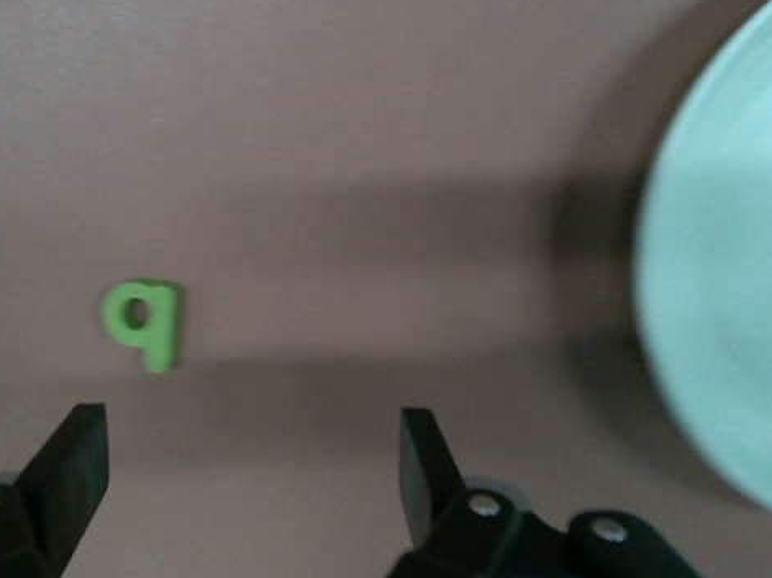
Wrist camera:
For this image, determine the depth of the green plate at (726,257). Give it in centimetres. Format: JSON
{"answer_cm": 21.1}
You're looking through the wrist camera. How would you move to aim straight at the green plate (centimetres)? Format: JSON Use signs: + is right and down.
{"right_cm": 15.5, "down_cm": -3.5}
